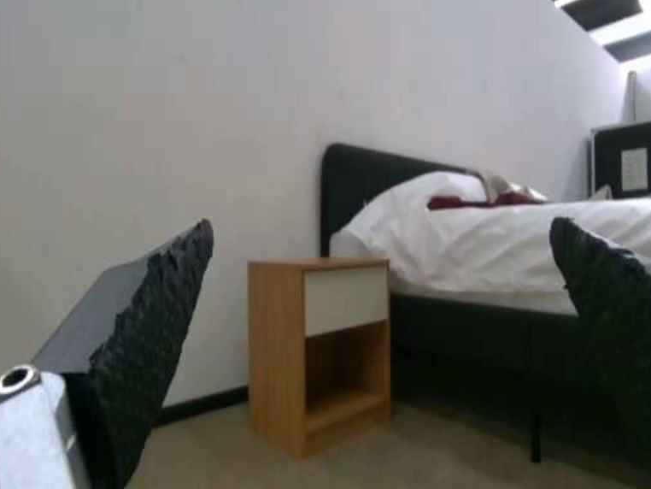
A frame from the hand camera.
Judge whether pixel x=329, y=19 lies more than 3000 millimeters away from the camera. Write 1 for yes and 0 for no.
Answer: 0
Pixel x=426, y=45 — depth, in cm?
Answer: 220.2 centimeters
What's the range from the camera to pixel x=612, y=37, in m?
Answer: 5.086 meters
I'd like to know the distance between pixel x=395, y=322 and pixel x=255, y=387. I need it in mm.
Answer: 500 millimeters
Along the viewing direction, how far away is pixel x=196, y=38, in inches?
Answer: 58.4 inches
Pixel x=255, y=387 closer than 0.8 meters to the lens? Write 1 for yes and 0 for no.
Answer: 0
